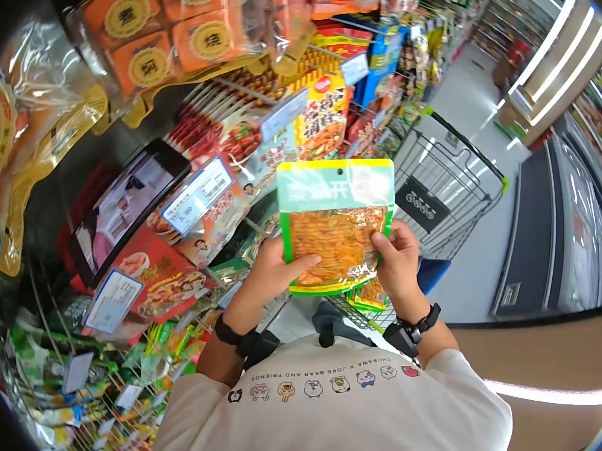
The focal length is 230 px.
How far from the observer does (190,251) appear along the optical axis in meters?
0.339

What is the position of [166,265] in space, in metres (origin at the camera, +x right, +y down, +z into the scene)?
(-0.192, 0.056, 0.286)

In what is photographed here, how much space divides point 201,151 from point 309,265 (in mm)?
203

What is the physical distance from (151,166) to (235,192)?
17.9cm

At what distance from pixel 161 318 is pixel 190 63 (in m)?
0.433

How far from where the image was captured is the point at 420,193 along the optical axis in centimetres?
89.9

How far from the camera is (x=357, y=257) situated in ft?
1.037

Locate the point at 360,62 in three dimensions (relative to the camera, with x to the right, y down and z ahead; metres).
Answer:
(0.094, -0.267, 0.302)

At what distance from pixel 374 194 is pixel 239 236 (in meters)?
0.457

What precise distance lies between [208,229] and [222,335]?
163 millimetres

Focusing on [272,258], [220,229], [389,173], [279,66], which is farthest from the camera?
[220,229]

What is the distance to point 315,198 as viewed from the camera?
27.2cm

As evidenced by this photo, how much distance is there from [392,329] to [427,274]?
19.06 inches

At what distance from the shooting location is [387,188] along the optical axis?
272 millimetres

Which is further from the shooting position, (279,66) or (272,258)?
(272,258)

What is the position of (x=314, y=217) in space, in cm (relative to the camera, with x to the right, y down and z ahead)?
(1.7, -1.0, 27.9)

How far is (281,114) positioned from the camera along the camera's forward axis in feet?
0.788

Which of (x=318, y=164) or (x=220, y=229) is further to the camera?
(x=220, y=229)

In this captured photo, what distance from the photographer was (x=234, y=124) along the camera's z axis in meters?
0.280

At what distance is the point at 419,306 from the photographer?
1.008 feet

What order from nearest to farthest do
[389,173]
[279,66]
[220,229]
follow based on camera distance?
[279,66] < [389,173] < [220,229]

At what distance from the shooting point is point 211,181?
0.700ft
